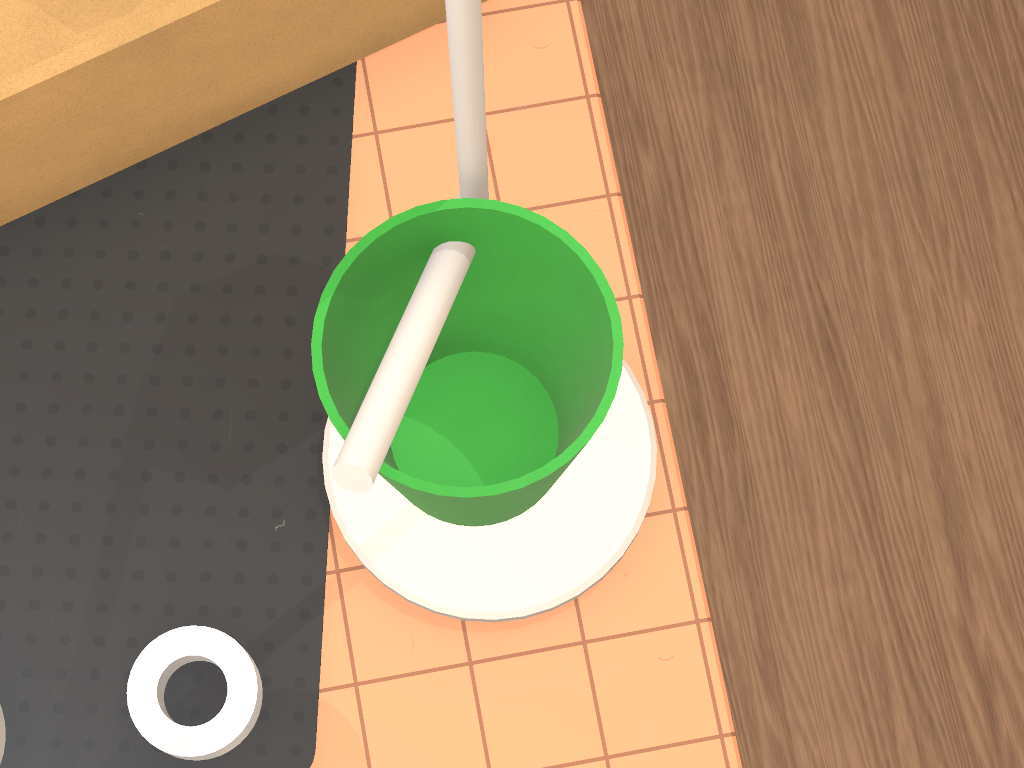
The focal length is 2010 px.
Measured point to point, the cup at x=486, y=361 and the point at x=604, y=294 are 10.9 cm apart.
Measured point to point, the point at x=477, y=249 and the point at x=611, y=275 are 37.6 cm apart.
Measured point to point, the point at x=186, y=362 and the point at x=328, y=581 are 12.8 cm apart.
Measured point to point, the point at x=396, y=3 and the point at x=927, y=665 are 106.5 cm apart.
The cup at x=486, y=361 lies at roughly 68.0 cm from the camera.
In this image, the depth of the point at x=328, y=581 is roughly 94.2 cm.
